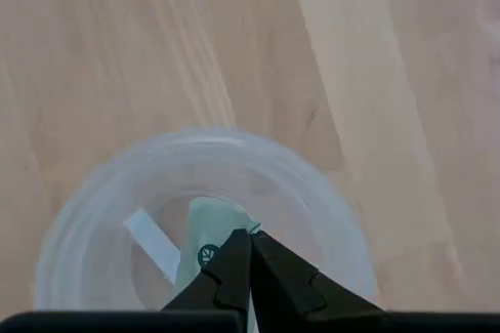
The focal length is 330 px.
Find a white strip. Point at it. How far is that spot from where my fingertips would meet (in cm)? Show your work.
Where the fingertips would meet: pixel (247, 243), depth ~ 10.9 cm
White strip: pixel (150, 244), depth ~ 15.3 cm
Ahead = object depth - fingertip depth = 15.3 - 10.9 = 4.4 cm
Right of the fingertips ~ -4.0 cm
Down from the fingertips ~ 0.8 cm
Total distance = sqrt(ahead**2 + right**2 + down**2) = sqrt(4.4**2 + (-4.0)**2 + 0.8**2) = 6.0 cm
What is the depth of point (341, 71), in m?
0.167
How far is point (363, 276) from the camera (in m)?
0.165
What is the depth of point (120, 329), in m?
0.035
